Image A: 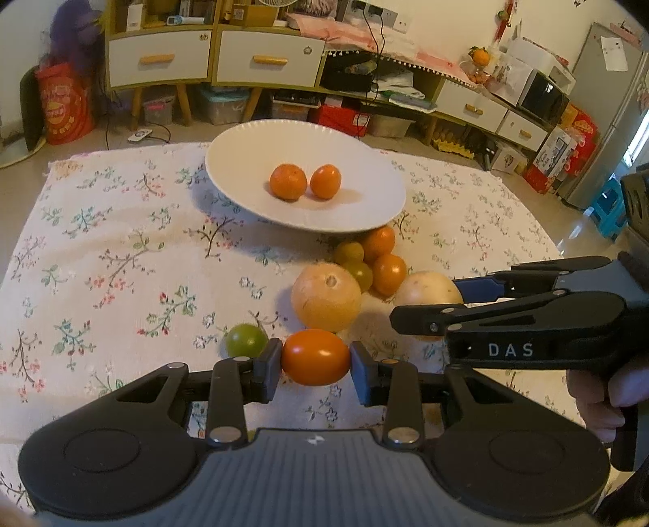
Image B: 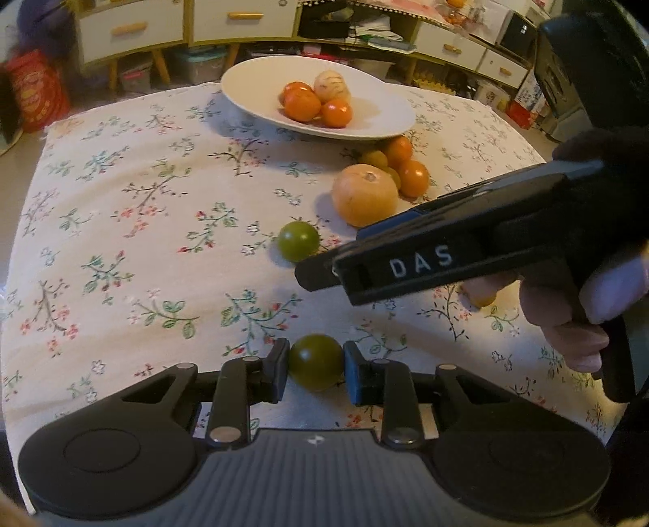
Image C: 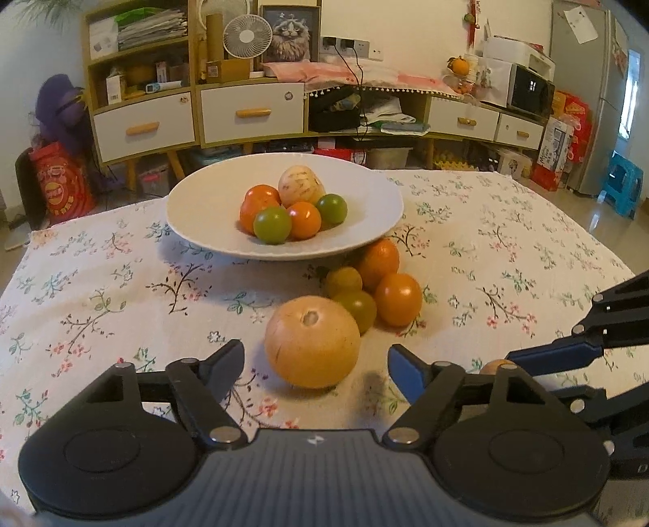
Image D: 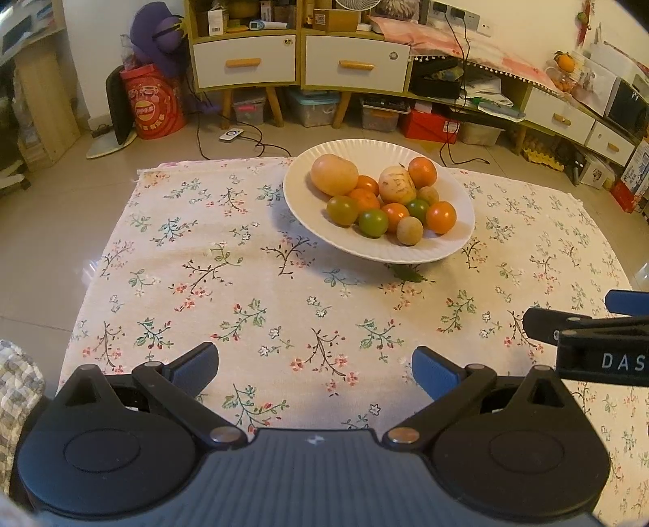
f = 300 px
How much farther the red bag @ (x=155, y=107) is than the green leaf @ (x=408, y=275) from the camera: 67.6cm.
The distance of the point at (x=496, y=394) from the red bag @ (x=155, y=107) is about 135.9cm.
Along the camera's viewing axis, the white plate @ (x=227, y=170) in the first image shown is 27.7cm out.
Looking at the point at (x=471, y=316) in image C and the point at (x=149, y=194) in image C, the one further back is the point at (x=149, y=194) in image C.
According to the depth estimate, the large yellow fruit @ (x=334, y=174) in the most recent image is 30.0cm from the camera.
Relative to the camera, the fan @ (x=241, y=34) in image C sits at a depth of 81.7cm.
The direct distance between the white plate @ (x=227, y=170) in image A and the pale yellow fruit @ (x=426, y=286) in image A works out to 21.2cm.
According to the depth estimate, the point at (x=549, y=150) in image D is 114.7cm from the camera.
